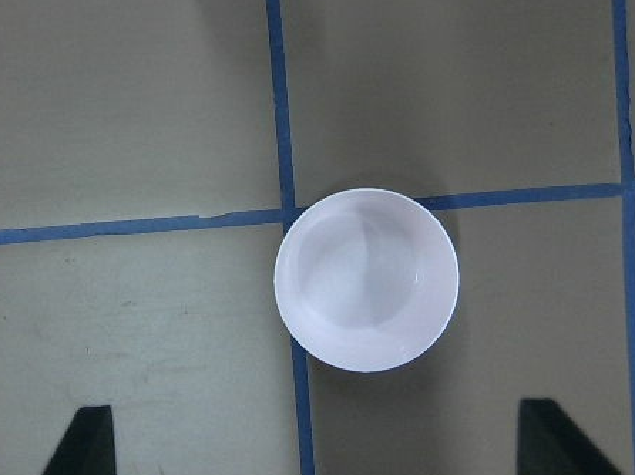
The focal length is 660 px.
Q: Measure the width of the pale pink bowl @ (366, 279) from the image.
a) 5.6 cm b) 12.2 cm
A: b) 12.2 cm
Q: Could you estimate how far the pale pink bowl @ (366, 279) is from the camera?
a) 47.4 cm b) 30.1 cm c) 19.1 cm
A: a) 47.4 cm
